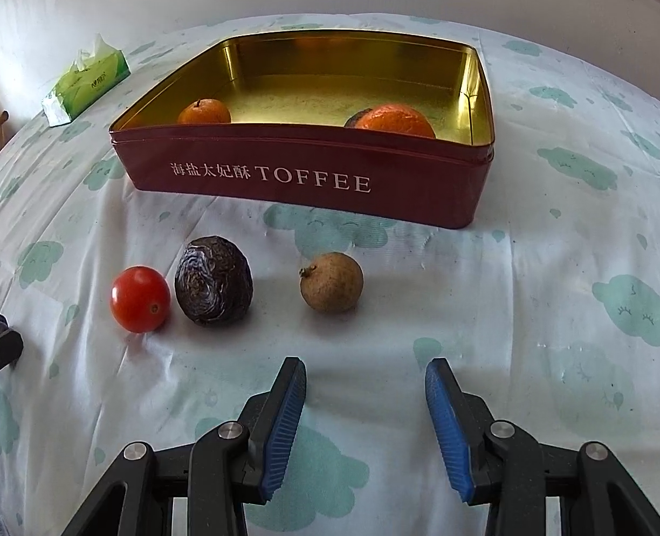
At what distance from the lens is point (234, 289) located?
0.424ft

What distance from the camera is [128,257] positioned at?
0.17m

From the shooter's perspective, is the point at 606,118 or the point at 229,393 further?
the point at 606,118

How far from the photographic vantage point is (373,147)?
5.48 inches

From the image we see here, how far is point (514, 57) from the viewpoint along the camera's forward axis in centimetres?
32.8

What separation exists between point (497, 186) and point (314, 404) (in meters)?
0.16

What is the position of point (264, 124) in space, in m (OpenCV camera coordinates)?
(-0.032, -0.067, 0.144)

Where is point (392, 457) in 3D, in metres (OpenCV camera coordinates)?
(0.022, 0.069, 0.105)

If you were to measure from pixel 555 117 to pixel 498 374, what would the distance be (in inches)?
10.31

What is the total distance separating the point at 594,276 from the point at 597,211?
0.06m

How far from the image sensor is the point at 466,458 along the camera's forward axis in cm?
6.4

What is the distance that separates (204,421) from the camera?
0.12m

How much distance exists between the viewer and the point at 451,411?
81mm

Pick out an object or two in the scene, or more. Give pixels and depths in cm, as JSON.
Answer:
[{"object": "red tomato", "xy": [140, 299], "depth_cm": 12.9}, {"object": "wrinkled purple passion fruit", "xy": [213, 287], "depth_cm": 12.9}, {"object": "red toffee tin", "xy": [308, 174], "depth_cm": 16.2}, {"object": "brown longan", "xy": [331, 283], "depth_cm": 12.7}]

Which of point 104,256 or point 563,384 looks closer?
point 563,384

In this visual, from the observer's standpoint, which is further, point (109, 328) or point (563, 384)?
point (109, 328)

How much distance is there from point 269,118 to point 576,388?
0.27 m

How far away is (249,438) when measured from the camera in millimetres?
74
